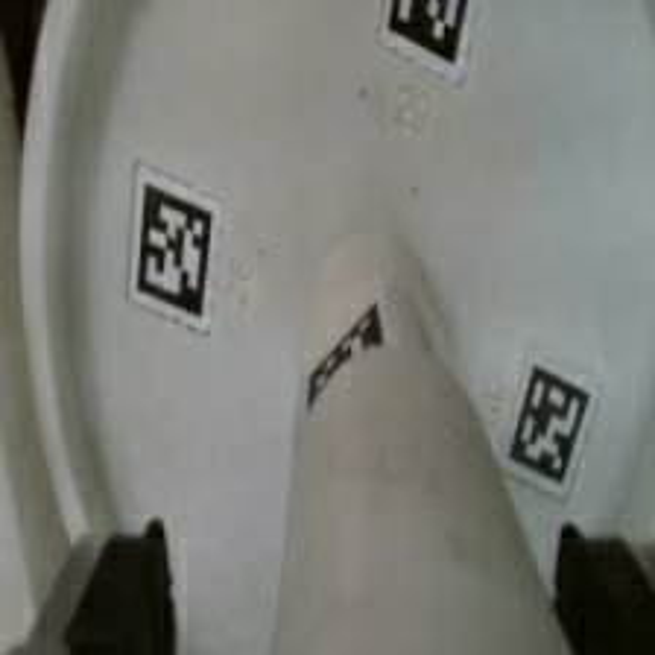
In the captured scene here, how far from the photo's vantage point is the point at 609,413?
6.05 inches

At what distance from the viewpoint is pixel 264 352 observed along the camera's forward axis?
0.15 meters

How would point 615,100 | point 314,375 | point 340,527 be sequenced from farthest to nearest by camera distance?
point 615,100
point 314,375
point 340,527

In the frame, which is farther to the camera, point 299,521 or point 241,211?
point 241,211

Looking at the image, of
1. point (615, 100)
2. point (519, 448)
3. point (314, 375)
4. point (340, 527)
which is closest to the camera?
point (340, 527)

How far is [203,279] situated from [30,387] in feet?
0.17

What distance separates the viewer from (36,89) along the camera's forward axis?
11.9cm

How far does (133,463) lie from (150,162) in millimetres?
59

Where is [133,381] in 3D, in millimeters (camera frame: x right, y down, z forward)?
(-65, 11, 151)

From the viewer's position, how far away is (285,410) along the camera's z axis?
15.4 centimetres

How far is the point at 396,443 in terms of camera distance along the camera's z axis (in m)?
0.07

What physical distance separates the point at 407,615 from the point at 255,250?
3.92 inches

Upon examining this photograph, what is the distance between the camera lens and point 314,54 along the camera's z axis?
0.13 m

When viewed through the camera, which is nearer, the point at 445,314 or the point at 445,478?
the point at 445,478

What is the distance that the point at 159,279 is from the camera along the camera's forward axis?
0.14m

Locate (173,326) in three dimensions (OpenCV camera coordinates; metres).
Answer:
(-0.050, 0.001, 0.147)

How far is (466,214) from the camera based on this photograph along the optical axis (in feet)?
0.46

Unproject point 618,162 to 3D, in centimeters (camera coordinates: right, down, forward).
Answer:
(8.5, -2.7, 13.7)

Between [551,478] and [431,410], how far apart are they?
0.334 ft

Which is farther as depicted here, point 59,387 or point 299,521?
point 59,387

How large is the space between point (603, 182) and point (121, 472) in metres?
0.16

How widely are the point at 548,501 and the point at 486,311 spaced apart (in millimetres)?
47

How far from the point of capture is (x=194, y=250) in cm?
14.2
